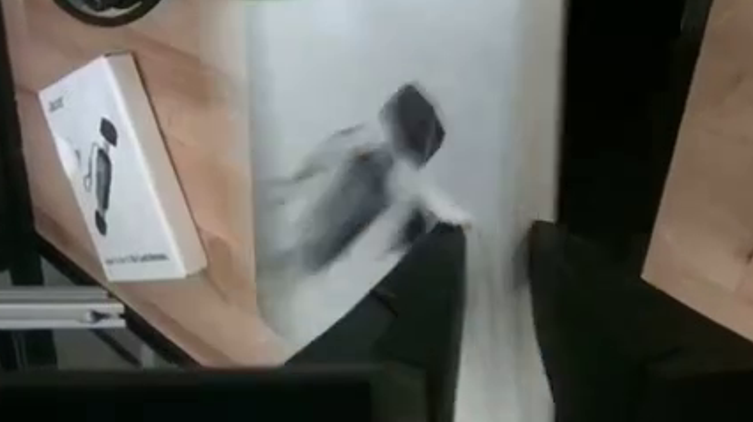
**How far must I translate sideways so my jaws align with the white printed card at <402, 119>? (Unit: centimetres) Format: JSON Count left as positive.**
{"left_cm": 2.0}

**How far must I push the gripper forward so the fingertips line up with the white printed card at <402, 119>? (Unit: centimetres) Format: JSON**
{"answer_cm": 0.7}

